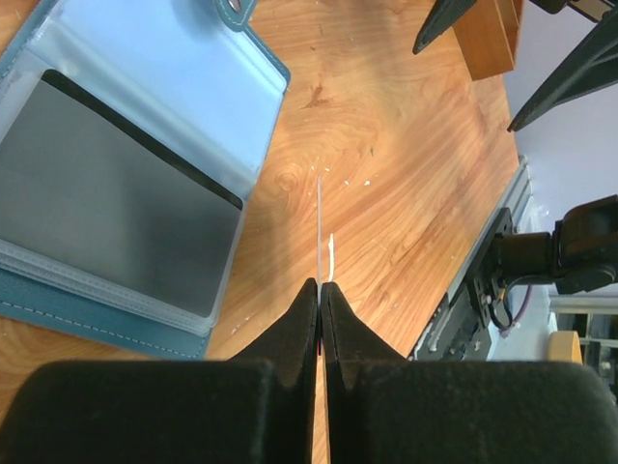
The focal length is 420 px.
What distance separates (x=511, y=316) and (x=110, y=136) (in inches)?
21.58

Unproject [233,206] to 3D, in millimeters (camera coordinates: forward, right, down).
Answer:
(180, -32, -11)

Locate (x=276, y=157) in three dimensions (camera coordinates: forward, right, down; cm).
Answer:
(22.3, -1.7, -4.0)

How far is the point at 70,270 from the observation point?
12.7 centimetres

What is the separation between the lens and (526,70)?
675 millimetres

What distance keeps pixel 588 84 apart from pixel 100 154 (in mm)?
215

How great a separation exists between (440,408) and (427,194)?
0.358 metres

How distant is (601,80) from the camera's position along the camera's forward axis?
0.197 m

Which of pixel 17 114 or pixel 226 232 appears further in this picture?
pixel 226 232

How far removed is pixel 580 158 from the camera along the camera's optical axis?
2.265 feet

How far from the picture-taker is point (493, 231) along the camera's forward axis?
513 millimetres

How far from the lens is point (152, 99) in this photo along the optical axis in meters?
0.157

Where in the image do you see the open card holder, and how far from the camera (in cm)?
[150, 88], 15.7 cm

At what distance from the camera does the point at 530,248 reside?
1.522 ft

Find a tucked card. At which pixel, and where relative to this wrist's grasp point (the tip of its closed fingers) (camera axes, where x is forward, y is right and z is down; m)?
(101, 226), offset (-0.012, -0.072, -0.022)

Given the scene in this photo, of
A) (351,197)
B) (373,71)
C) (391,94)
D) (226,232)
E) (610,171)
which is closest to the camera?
(226,232)

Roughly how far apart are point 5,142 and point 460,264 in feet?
1.292

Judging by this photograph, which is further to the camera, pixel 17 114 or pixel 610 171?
pixel 610 171

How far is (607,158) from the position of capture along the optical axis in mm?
669
